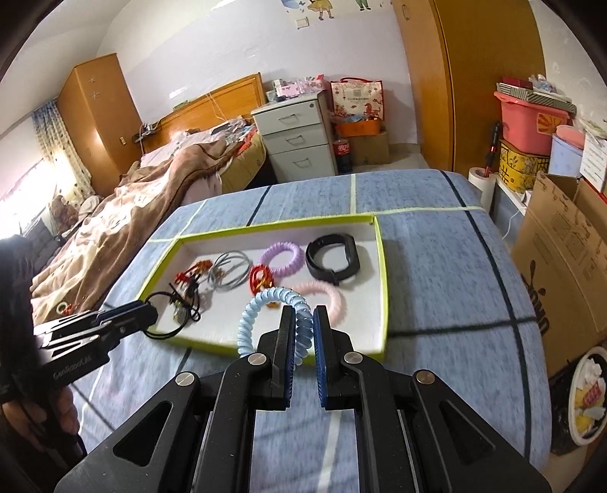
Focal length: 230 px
What's the distance to pixel (479, 322) from the camera position?
A: 41.6 centimetres B: 29.5 centimetres C: 20.9 centimetres D: 14.8 centimetres
Answer: D
Of pixel (210, 357) and pixel (440, 158), which has the smaller depth?
A: pixel (440, 158) B: pixel (210, 357)
Answer: B
Hey, which is nearer the camera, pixel (224, 190) or pixel (171, 81)?
A: pixel (224, 190) B: pixel (171, 81)
Answer: A
depth of pixel (271, 382)
A: 6.7 centimetres B: 9.9 centimetres
Answer: A
depth from camera for pixel (225, 303)
A: 24.2 centimetres B: 11.5 centimetres
Answer: A
